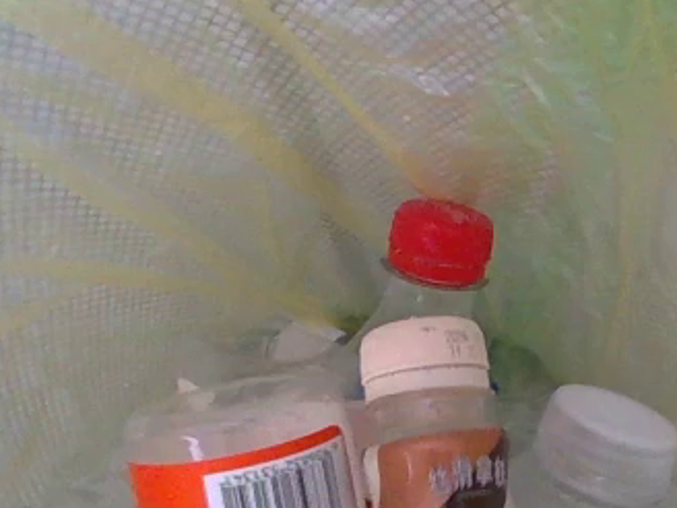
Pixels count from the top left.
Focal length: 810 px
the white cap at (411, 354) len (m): 0.032
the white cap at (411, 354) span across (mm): 19
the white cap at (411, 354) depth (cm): 20.7
